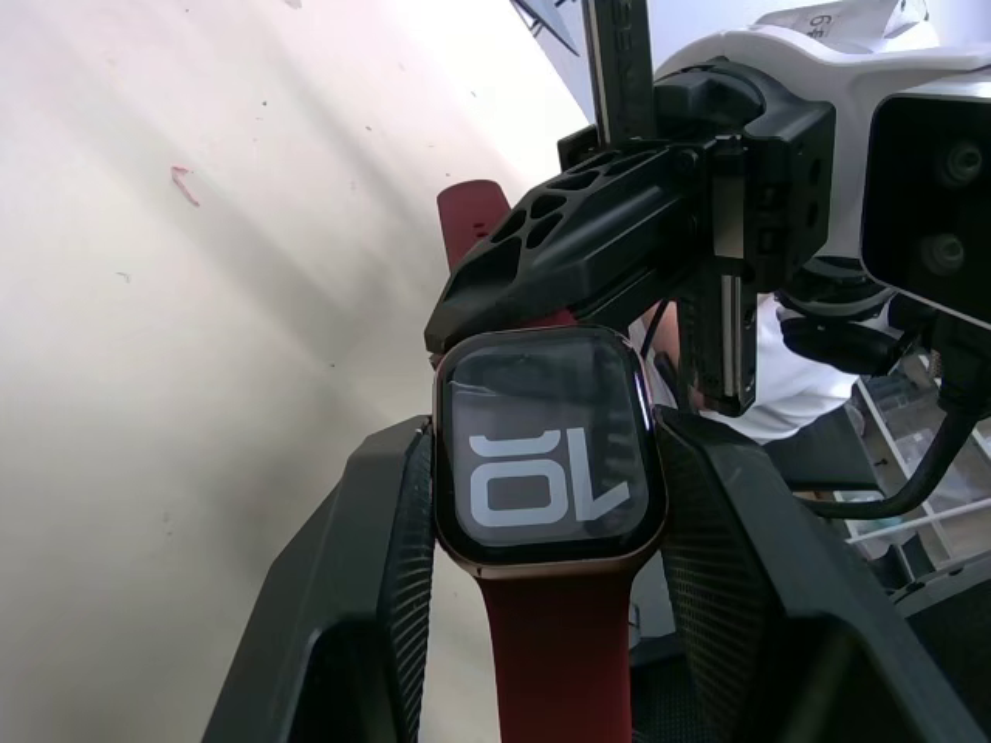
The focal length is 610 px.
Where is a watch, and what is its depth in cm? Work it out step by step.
Location: (548, 479)
Edge pixels: (438, 534), (660, 534)
Span in the image = 660 − 438 = 222 px
Actual span ≈ 3.1 cm
Depth = focal length × actual span ÷ span in the image = 610 × 3.1 ÷ 222 = 8.5 cm
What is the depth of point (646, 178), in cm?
13.0
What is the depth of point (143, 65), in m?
0.184
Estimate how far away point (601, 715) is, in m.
0.089
